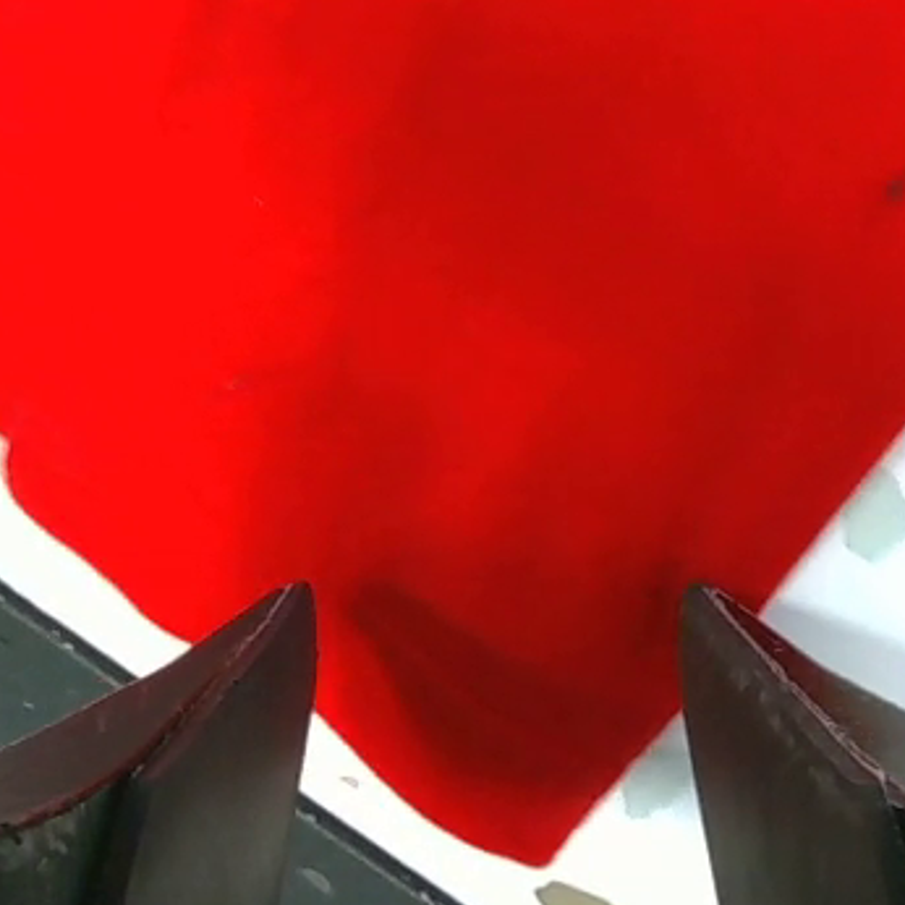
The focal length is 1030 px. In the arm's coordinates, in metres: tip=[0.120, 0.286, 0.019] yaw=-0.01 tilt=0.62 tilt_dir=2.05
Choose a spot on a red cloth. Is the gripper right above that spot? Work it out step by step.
Red cloth: at (464, 236)
Where the gripper would land: (517, 585)
Error right in the picture ≈ -0.008 m
Error up in the picture ≈ 0.052 m
Picture right, in the arm's axes = (cos(yaw), sin(yaw)) = (cos(-0.01), sin(-0.01)) = (1.000, -0.010)
Picture up, in the arm's axes = (-sin(yaw), cos(yaw)) = (0.010, 1.000)
Move = error right * picture right + error up * picture up = -0.008 * (1.000, -0.010) + 0.052 * (0.010, 1.000) = (-0.007, 0.052) m
New position = tip + move = (0.120, 0.286) + (-0.007, 0.052) = (0.113, 0.338) m
Distance to move = sqrt((-0.007)^2 + 0.052^2) = 0.052 m
Lined up (within 0.02 m)? 0.052 >= 0.02, so no
